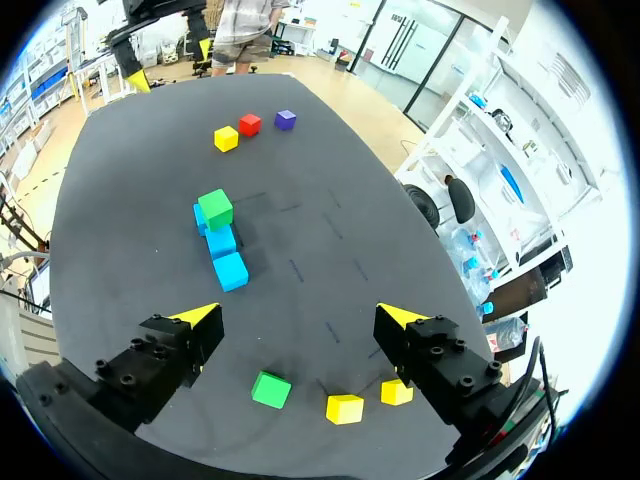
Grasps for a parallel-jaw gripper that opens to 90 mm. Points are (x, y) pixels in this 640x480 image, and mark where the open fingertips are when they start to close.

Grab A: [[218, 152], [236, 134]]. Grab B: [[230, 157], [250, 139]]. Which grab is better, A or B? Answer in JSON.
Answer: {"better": "A", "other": "slips"}

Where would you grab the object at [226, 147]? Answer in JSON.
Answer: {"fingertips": [[208, 149], [239, 133]]}

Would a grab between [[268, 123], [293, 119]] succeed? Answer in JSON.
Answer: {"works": true}

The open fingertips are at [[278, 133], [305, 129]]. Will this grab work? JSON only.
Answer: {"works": false, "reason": "misses"}

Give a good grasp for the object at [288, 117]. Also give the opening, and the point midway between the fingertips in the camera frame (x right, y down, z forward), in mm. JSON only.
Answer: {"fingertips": [[274, 128], [298, 122]], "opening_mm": 63, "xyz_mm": [-41, -222, 394]}

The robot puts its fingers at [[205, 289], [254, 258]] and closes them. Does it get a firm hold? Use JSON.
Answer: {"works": true}

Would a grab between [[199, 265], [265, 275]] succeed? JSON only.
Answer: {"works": true}

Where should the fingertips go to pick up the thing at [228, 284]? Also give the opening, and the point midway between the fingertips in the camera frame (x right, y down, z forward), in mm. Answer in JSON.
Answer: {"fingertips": [[210, 283], [252, 267]], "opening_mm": 53, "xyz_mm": [-85, 48, 227]}

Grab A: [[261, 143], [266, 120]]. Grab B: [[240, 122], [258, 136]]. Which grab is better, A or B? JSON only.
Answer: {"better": "B", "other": "slips"}

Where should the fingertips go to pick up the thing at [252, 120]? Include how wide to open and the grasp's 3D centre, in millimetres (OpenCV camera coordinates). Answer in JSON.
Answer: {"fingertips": [[234, 126], [262, 134]], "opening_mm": 60, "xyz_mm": [-110, -196, 356]}

